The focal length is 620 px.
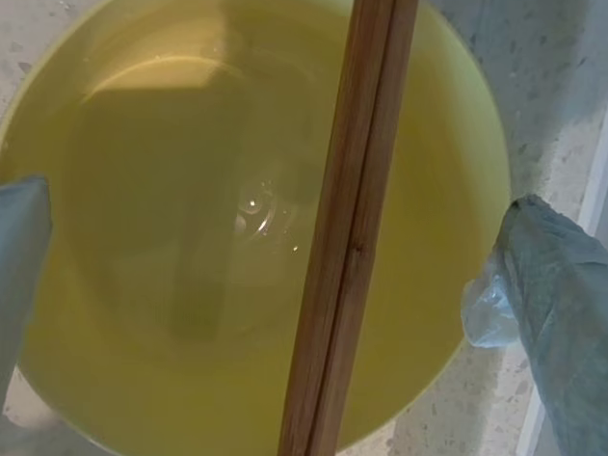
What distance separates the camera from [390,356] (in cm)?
17.0

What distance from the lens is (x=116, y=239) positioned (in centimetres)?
16.6

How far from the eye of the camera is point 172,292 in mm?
174

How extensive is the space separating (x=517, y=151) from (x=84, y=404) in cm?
13.6

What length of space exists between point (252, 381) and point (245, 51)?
0.299 ft

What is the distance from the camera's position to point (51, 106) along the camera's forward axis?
0.140m

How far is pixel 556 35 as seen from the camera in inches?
7.00

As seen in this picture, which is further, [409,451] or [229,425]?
[409,451]

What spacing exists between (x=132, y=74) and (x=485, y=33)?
0.321ft

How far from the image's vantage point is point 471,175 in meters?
0.162

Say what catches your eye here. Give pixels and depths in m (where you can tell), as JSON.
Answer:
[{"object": "chopsticks", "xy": [348, 229]}, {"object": "bowl", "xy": [175, 280], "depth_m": 0.174}]

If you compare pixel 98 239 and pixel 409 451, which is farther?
pixel 409 451

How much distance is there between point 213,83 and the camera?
166 mm

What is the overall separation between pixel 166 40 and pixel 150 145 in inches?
1.08

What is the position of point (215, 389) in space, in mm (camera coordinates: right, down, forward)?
(-25, 45, 171)

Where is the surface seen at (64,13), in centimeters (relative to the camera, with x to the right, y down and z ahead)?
(-6.1, -5.5, 15.3)

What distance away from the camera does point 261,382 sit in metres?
0.177
